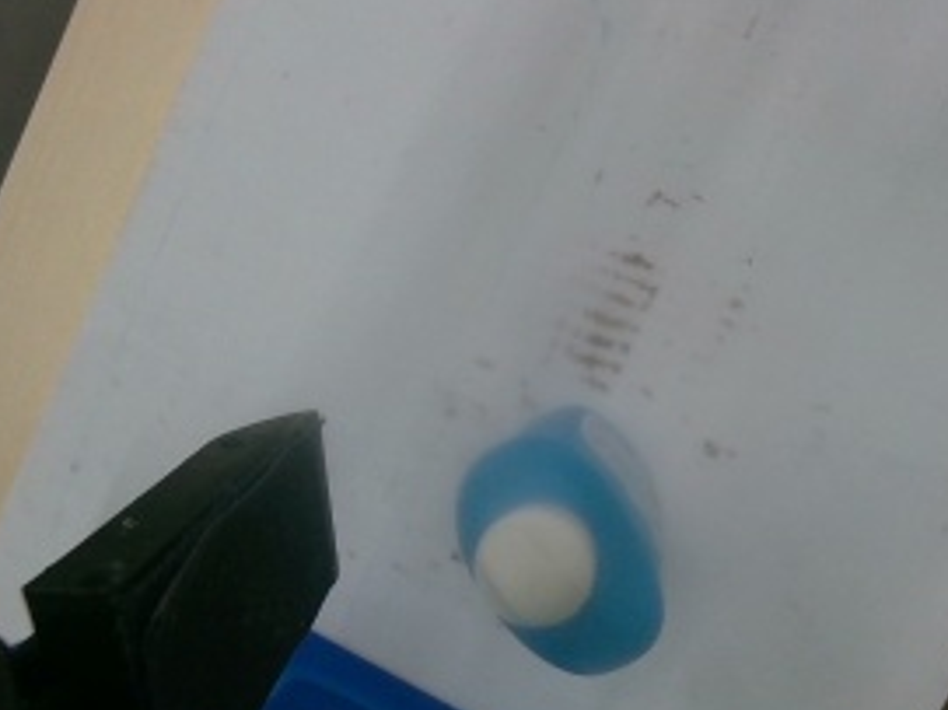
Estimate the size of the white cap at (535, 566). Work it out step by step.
Actual size: about 3.2 cm
Edges: (477, 566), (596, 566)
Size in the image = 596 - 477 = 119 px
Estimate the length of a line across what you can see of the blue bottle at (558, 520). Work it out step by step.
Actual size: about 8.0 cm
Edges: (511, 440), (637, 654)
Size in the image = sqrt((637 - 511)^2 + (654 - 440)^2) = 248 px
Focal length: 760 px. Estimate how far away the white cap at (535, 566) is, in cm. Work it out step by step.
Depth = focal length * actual size / size in the image = 760 * 3.2 / 119 = 20.4 cm
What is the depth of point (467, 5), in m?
0.40
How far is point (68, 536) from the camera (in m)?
0.42
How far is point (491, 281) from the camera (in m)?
0.40
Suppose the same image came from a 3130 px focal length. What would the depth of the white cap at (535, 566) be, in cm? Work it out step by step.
Depth = focal length * actual size / size in the image = 3130 * 3.2 / 119 = 84.2 cm
